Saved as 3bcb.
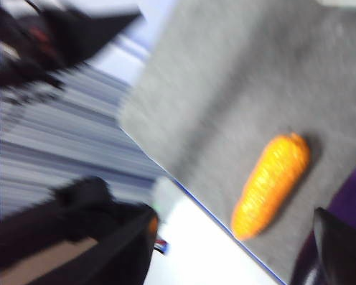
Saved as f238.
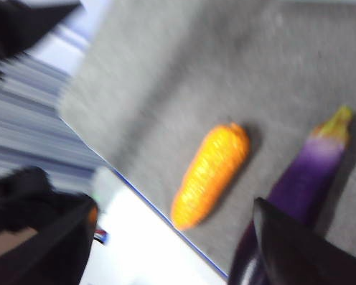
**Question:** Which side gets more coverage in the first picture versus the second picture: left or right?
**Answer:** left

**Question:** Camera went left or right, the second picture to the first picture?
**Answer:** left

